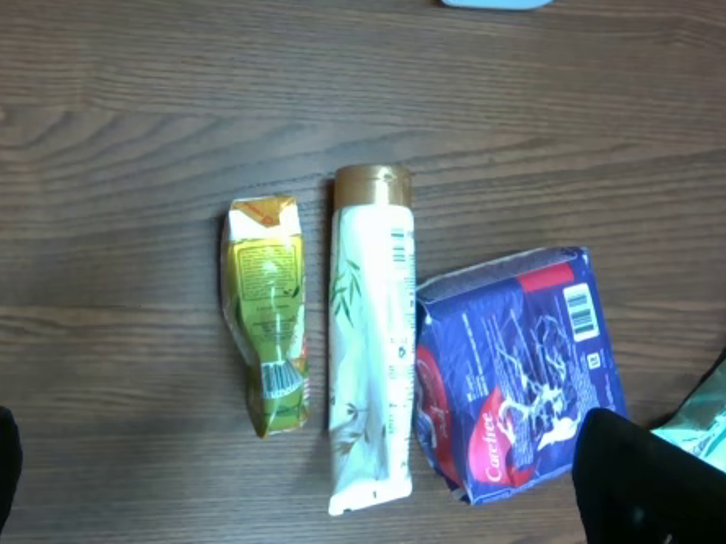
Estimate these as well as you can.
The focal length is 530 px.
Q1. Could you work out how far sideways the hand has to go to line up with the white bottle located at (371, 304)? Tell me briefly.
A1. Looks like 0.049 m right.

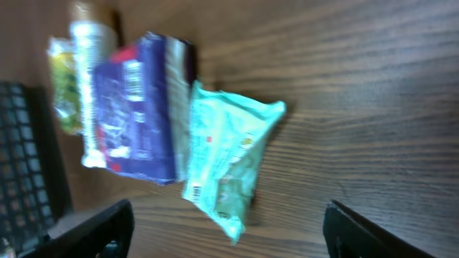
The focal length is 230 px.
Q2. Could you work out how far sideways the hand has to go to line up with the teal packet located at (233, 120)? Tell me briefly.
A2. Looks like 0.004 m right.

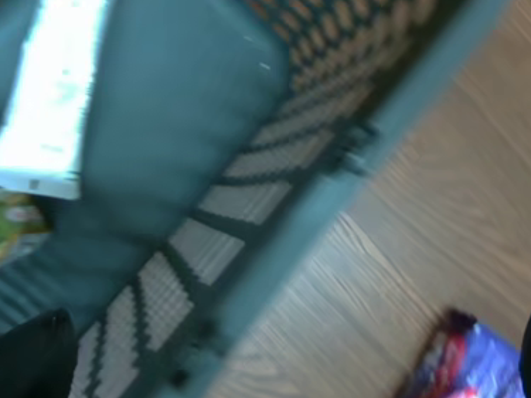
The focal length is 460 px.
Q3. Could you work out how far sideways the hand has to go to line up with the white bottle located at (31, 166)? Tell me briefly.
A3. Looks like 0.196 m left.

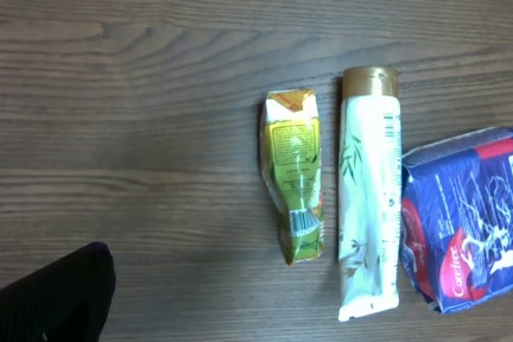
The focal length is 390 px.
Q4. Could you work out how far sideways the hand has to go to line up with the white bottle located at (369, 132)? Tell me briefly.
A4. Looks like 0.049 m right.

